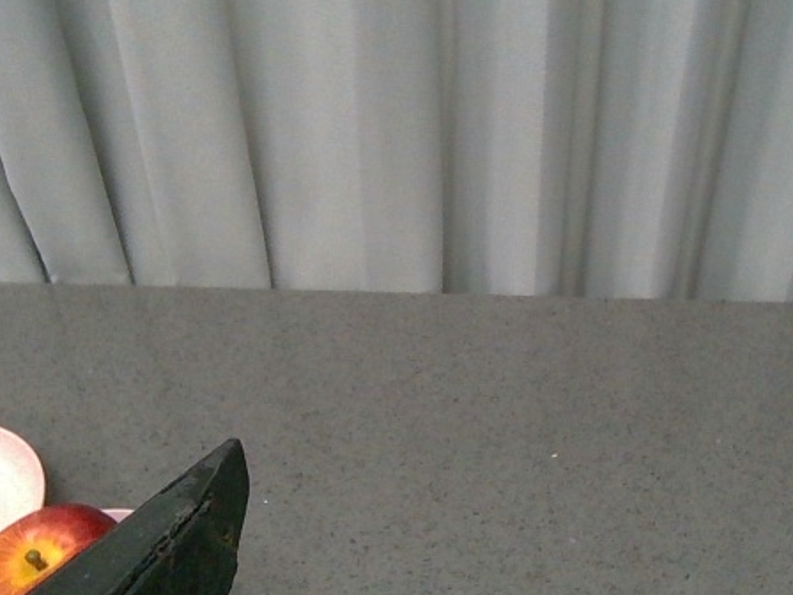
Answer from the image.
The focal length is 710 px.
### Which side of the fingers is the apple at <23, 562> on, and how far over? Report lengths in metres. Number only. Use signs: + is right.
-0.199

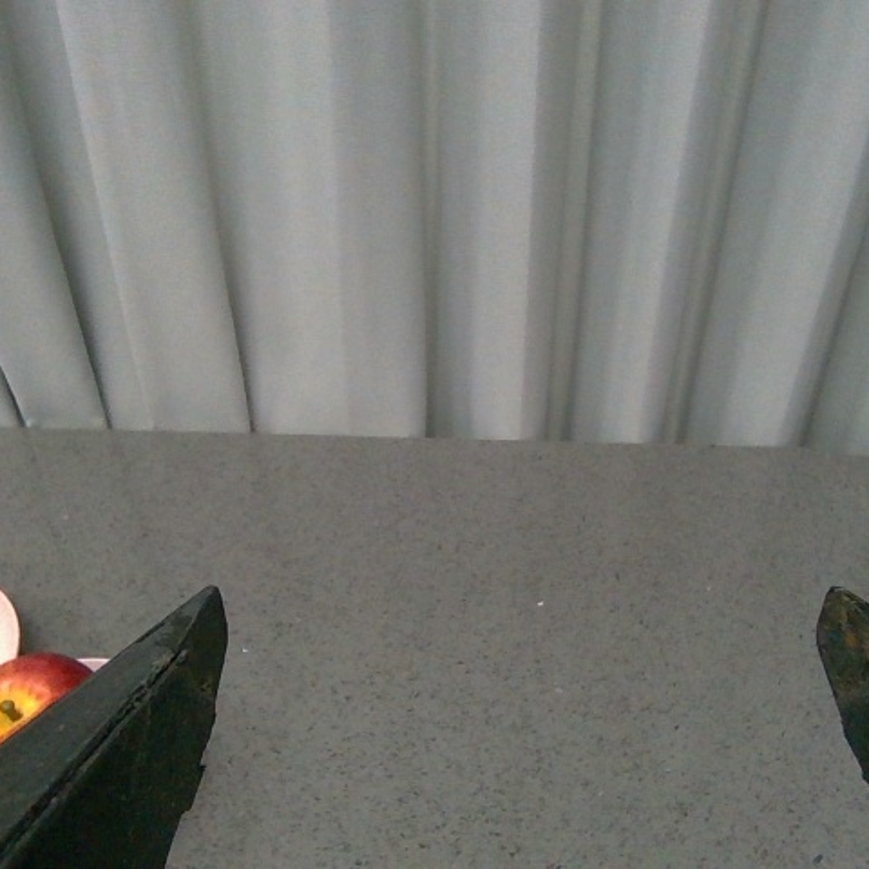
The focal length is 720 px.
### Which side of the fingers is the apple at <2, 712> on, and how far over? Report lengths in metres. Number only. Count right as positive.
-0.199

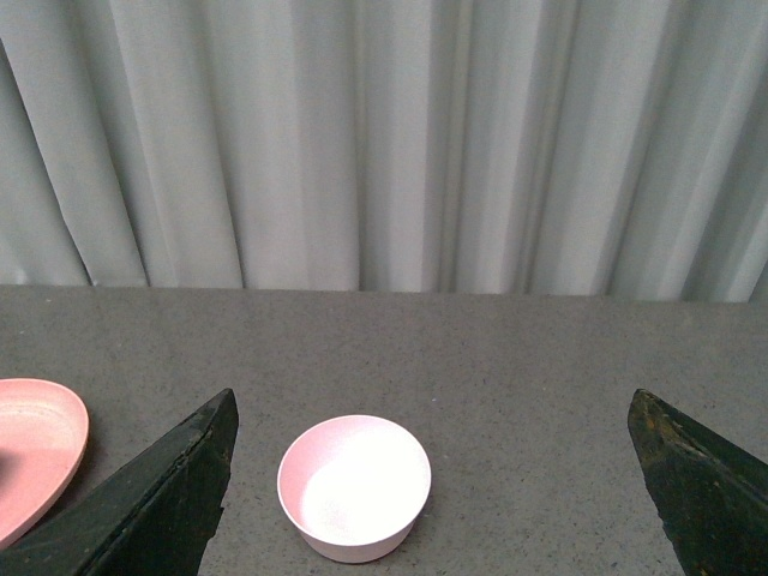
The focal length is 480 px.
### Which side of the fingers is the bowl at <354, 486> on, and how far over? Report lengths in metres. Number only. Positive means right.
-0.035

